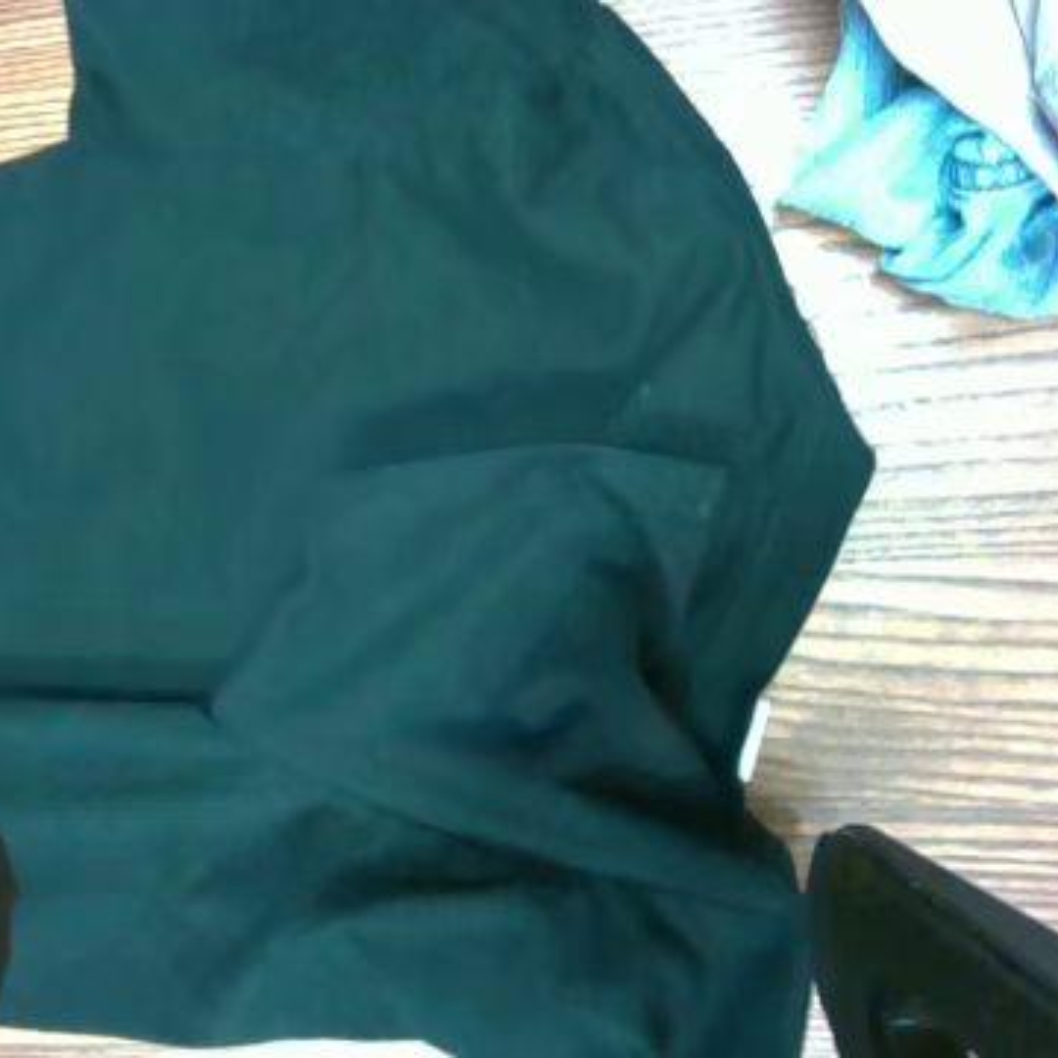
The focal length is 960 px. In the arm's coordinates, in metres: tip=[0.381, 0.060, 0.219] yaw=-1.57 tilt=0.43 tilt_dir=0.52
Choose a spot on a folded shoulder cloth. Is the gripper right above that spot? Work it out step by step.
Folded shoulder cloth: pixel (501, 650)
Spot straight below the gripper: (559, 605)
Error right in the picture ≈ -0.018 m
Error up in the picture ≈ -0.015 m
Picture right, in the arm's axes = (cos(yaw), sin(yaw)) = (cos(-1.57), sin(-1.57)) = (0.001, -1.000)
Picture up, in the arm's axes = (-sin(yaw), cos(yaw)) = (1.000, 0.001)
Move = error right × picture right + error up × picture up = -0.018 × (0.001, -1.000) + (-0.015) × (1.000, 0.001) = (-0.015, 0.018) m
Goal = tip + move = (0.381, 0.060) + (-0.015, 0.018) = (0.366, 0.078) m
Distance to move = √((-0.015)² + 0.018²) = 0.023 m
Lined up (within 0.02 m)? 0.023 ≥ 0.02, so no
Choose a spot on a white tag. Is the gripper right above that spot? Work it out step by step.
White tag: pixel (756, 736)
Spot straight below the gripper: (559, 605)
Error right in the picture ≈ 0.061 m
Error up in the picture ≈ -0.043 m
Picture right, in the arm's axes = (cos(yaw), sin(yaw)) = (cos(-1.57), sin(-1.57)) = (0.001, -1.000)
Picture up, in the arm's axes = (-sin(yaw), cos(yaw)) = (1.000, 0.001)
Move = error right × picture right + error up × picture up = 0.061 × (0.001, -1.000) + (-0.043) × (1.000, 0.001) = (-0.043, -0.061) m
Goal = tip + move = (0.381, 0.060) + (-0.043, -0.061) = (0.338, -0.001) m
Distance to move = √((-0.043)² + (-0.061)²) = 0.075 m
Lined up (within 0.02 m)? 0.075 ≥ 0.02, so no
